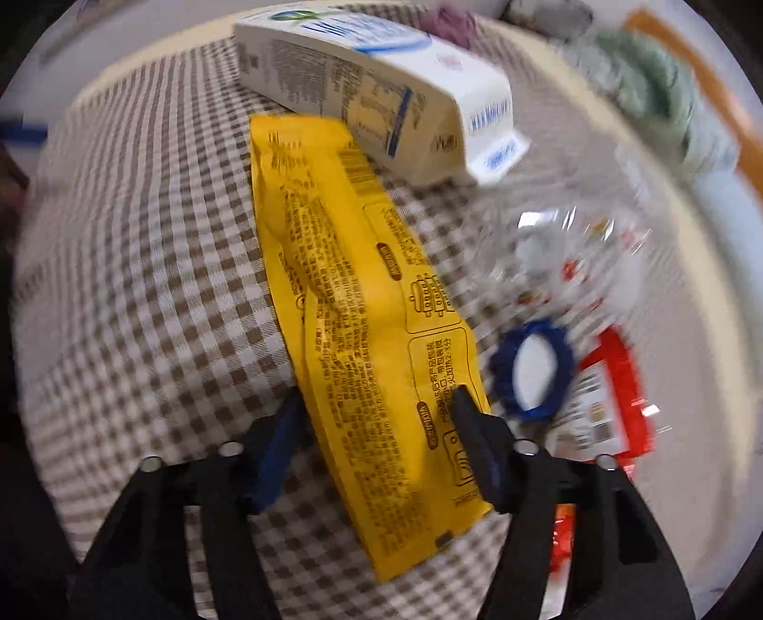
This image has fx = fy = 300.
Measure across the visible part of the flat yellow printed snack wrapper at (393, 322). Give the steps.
Actual size ≈ 7.3 cm
Edge pixels: (290, 358), (450, 304)
Apparent size = √((450 − 290)² + (358 − 304)²) = 169 px
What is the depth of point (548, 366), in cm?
14.0
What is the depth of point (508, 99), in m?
0.122
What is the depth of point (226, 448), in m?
0.074
